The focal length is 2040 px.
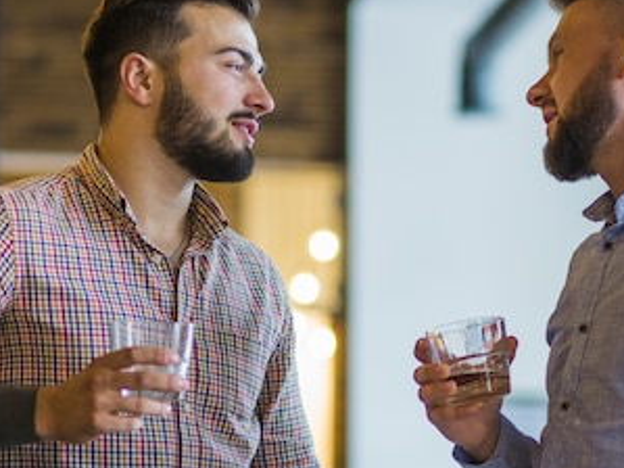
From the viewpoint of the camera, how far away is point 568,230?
36.9 ft

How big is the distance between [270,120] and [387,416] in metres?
1.74

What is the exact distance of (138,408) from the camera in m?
2.27

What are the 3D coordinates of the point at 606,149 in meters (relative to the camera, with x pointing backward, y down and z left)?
(-2.47, -0.10, -0.36)

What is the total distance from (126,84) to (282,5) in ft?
28.3

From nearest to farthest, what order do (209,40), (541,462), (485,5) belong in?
(541,462), (209,40), (485,5)

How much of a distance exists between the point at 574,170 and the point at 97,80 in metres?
0.77

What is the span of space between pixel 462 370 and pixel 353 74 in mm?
8897

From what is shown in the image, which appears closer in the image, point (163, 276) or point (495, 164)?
point (163, 276)

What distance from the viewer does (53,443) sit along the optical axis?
2.54 m

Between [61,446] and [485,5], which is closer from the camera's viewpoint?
[61,446]

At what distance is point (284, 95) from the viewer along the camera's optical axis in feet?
37.2

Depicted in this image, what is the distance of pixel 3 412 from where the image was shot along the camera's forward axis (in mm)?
2353

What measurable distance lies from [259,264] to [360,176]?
8.35 meters

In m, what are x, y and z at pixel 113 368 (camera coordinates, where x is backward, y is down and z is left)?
(-2.27, 0.15, 0.22)

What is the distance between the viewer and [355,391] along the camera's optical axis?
11118 millimetres

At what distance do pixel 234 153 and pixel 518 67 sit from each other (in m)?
8.31

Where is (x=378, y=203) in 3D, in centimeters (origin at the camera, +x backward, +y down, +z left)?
(-1120, -17, -37)

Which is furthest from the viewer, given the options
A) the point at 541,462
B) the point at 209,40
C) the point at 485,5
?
the point at 485,5

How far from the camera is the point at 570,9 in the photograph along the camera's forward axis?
254cm

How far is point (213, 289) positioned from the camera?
2754 millimetres

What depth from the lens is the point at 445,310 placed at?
1114 cm
